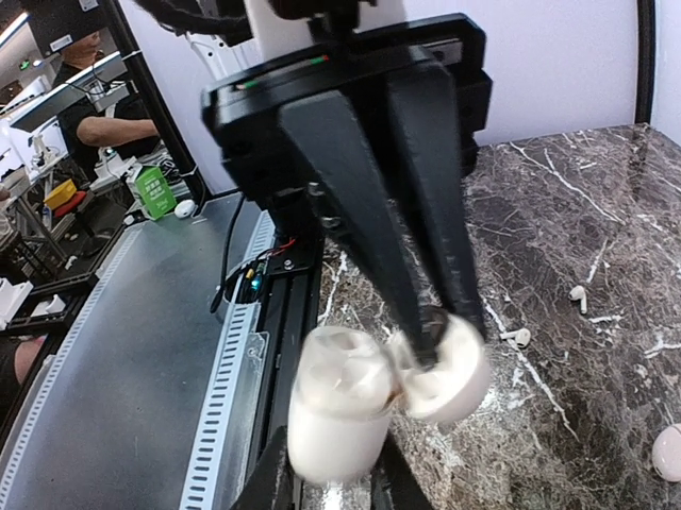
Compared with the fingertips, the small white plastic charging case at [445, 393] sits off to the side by 0.024 metres right.
